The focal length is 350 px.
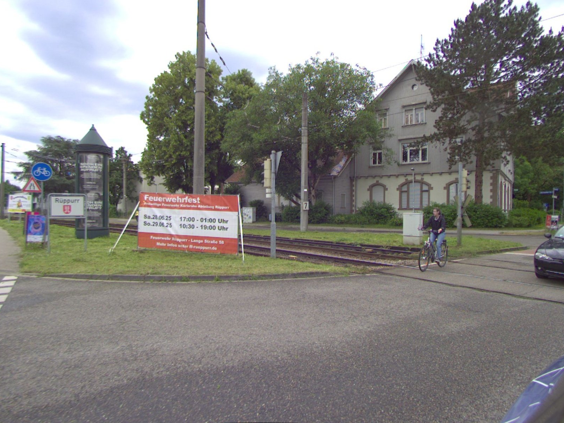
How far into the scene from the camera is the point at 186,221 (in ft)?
35.9

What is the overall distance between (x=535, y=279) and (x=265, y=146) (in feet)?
83.4

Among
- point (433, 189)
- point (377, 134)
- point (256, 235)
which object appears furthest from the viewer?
point (377, 134)

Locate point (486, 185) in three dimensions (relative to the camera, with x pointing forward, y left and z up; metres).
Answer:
(30.62, -17.30, 2.14)

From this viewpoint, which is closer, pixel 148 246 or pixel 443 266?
pixel 443 266

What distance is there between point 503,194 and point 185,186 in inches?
1462

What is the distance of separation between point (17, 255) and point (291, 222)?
2505 centimetres

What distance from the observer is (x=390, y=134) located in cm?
2962

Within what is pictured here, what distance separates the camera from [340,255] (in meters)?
12.5

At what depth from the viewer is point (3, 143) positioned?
127 ft

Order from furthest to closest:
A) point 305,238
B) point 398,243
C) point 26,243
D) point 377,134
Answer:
point 377,134, point 305,238, point 398,243, point 26,243

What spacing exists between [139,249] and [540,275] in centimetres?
1110

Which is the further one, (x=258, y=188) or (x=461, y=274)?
(x=258, y=188)

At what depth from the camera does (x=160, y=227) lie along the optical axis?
11089 mm

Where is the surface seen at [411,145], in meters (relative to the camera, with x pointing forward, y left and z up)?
(34.17, -12.30, 6.04)

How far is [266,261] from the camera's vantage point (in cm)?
956

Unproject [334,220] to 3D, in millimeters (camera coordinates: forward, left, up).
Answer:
(32343, -4754, -753)

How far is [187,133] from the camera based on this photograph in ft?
148

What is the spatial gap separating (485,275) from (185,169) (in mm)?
42575

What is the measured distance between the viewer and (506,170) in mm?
33484

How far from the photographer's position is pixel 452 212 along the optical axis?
27577 mm

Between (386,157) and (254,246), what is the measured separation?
23.7 m

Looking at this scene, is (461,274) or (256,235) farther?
(256,235)
